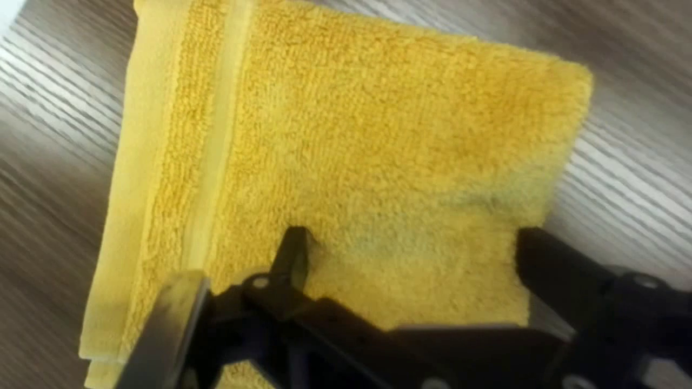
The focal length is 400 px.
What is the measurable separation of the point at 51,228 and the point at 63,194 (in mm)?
16

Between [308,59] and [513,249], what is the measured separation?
0.109 meters

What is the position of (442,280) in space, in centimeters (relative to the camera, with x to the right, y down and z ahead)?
(3.7, 3.3, 15.4)

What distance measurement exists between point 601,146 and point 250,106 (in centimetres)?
14.0

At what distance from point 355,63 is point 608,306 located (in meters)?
0.114

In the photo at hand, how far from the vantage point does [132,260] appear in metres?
0.164

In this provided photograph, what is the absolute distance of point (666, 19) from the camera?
157mm

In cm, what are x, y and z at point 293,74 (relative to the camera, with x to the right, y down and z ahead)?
(-2.1, -4.8, 15.6)

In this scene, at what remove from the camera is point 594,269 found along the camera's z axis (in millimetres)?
115

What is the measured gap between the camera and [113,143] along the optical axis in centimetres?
17.5

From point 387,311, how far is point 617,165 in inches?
4.24

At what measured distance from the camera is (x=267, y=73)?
6.18 inches

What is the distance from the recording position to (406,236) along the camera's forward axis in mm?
153

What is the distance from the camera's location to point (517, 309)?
0.153m

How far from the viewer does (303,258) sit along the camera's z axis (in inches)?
5.72

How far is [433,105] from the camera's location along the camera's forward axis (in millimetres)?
152

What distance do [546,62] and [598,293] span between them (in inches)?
3.41

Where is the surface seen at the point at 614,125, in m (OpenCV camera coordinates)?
(0.107, -0.028, 0.158)
